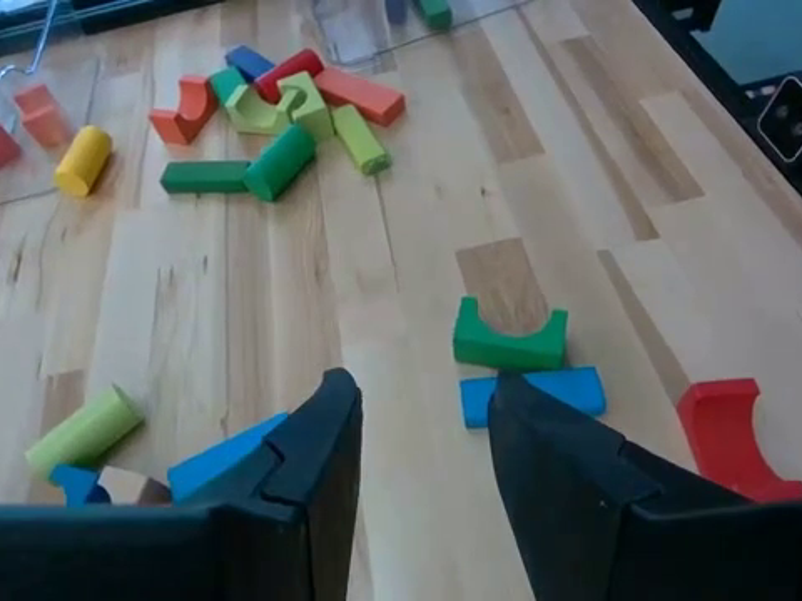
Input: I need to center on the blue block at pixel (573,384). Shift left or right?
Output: right
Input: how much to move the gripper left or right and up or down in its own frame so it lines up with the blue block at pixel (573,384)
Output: right by 9.9 centimeters, down by 8.6 centimeters
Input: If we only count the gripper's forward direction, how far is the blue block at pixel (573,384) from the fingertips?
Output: 16.6 centimeters
